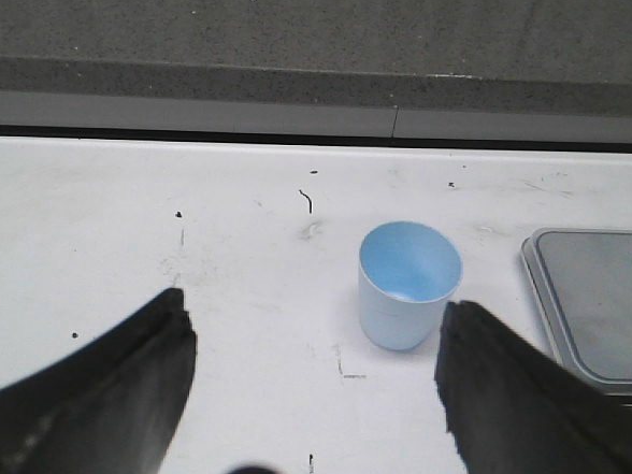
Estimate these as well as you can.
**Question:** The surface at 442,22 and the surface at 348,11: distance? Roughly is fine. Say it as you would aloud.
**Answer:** Eleven centimetres

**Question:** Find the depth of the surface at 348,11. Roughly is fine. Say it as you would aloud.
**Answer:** Sixty-one centimetres

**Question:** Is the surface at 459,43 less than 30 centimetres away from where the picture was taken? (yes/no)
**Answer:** No

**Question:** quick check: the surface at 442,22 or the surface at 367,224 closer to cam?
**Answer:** The surface at 367,224

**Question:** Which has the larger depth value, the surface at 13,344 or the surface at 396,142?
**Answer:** The surface at 396,142

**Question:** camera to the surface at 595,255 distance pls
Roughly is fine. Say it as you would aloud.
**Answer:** Forty-five centimetres

